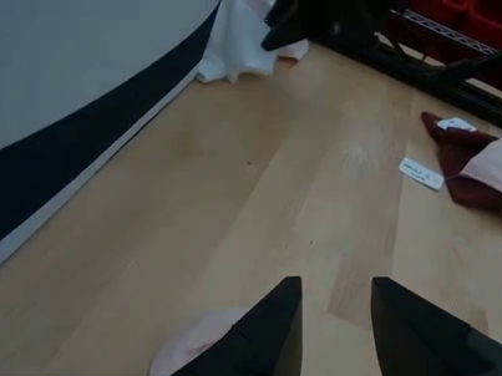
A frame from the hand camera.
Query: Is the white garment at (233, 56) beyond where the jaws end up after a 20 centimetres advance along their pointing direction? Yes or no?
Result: Yes.
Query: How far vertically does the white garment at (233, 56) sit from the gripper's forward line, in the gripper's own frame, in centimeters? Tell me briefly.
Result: A correction of 8.0 centimetres up.
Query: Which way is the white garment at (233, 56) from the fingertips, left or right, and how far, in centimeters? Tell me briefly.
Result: Best guess: 8.3 centimetres left.
